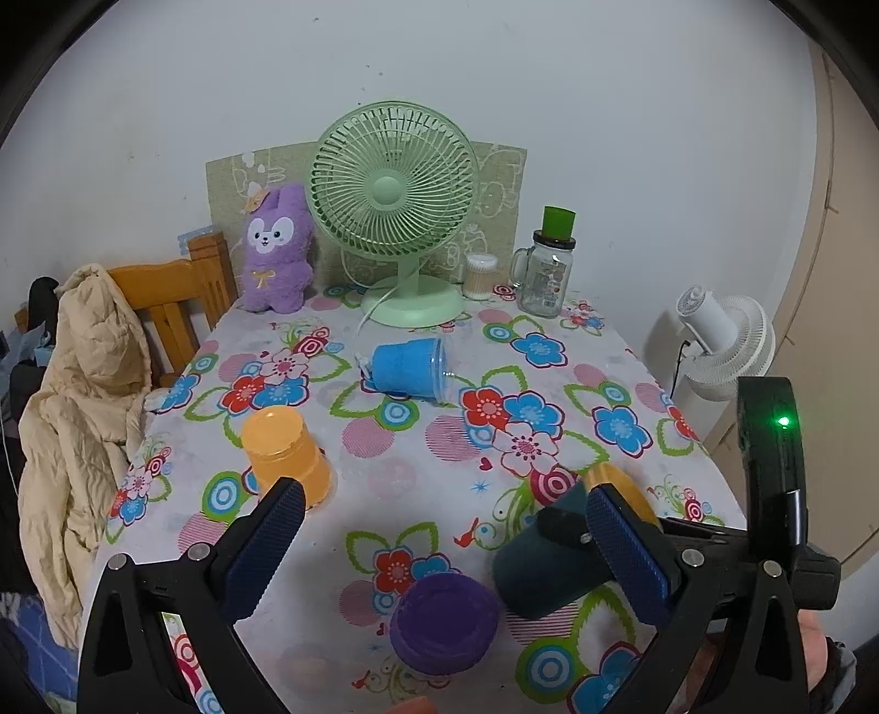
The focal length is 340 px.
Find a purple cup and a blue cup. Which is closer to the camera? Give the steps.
Purple cup: at (444, 624), depth: about 14.2 cm
Blue cup: at (410, 369), depth: about 35.5 cm
Comparison: 14.2 < 35.5
Closer: purple cup
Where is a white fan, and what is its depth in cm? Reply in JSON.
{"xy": [720, 341], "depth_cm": 58.9}
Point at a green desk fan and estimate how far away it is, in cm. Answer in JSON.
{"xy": [393, 215], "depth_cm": 37.1}
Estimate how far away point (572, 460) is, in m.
0.331
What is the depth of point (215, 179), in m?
0.444
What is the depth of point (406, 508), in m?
0.282
